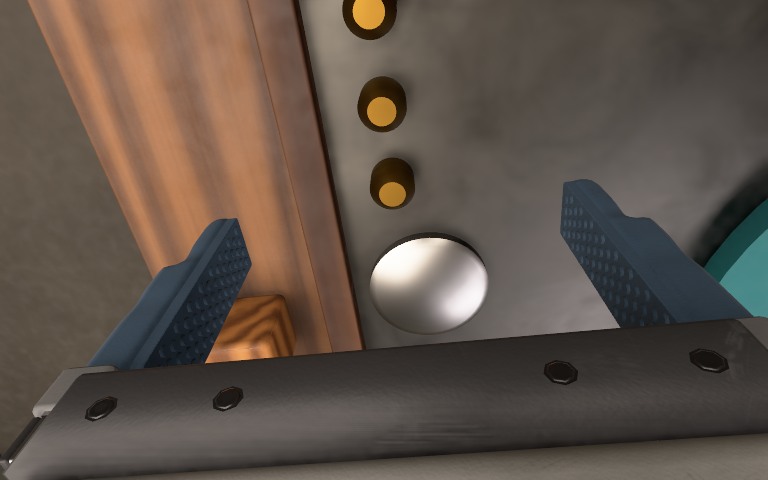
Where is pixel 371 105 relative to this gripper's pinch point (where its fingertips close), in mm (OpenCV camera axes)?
(-12, -68, 92)

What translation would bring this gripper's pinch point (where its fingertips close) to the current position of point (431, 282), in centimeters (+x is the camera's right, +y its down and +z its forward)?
(2.8, 3.5, 16.8)

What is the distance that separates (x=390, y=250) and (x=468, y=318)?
82mm

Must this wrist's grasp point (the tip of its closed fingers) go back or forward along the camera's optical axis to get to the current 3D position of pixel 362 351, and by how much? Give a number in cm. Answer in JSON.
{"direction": "back", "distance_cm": 8.6}

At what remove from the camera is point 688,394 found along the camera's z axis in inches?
2.46

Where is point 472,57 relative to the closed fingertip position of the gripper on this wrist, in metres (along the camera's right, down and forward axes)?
(0.045, -0.099, 0.103)

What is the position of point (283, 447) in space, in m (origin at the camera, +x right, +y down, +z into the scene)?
(-0.014, 0.028, 0.063)

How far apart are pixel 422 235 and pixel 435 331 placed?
0.081 m

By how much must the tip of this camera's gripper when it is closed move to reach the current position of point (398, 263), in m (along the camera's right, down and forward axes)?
(0.005, 0.022, 0.161)

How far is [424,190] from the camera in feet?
1.011

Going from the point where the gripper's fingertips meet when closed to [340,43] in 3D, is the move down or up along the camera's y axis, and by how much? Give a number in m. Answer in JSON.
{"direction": "up", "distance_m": 0.106}

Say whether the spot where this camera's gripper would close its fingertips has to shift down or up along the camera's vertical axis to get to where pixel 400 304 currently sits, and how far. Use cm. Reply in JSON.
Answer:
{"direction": "down", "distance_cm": 5.2}

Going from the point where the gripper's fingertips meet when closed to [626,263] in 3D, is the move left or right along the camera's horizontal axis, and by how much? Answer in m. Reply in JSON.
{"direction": "right", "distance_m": 0.053}

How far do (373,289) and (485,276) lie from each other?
0.263 feet

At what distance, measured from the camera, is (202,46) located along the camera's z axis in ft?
0.972

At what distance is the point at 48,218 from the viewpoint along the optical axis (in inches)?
50.06

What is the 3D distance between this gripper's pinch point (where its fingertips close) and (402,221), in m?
0.157

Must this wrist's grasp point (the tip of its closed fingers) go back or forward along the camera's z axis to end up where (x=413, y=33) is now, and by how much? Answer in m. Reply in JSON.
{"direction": "forward", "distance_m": 0.097}

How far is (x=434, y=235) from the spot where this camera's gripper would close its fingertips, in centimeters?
15.9

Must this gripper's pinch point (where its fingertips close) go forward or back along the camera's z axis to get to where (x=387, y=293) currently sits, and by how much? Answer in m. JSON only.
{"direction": "forward", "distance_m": 0.174}
